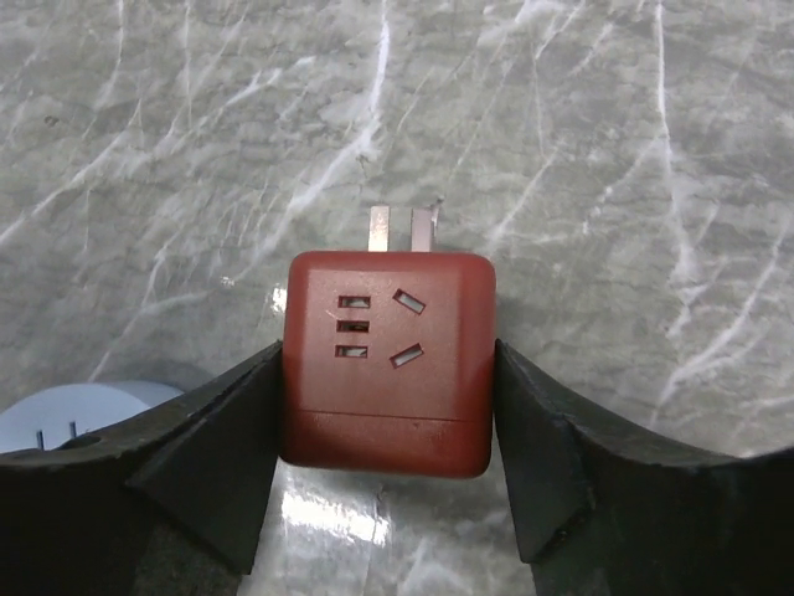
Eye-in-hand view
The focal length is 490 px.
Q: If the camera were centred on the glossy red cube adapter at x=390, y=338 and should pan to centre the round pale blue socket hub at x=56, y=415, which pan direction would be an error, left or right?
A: right
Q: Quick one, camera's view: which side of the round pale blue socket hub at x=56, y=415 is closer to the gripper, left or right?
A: right
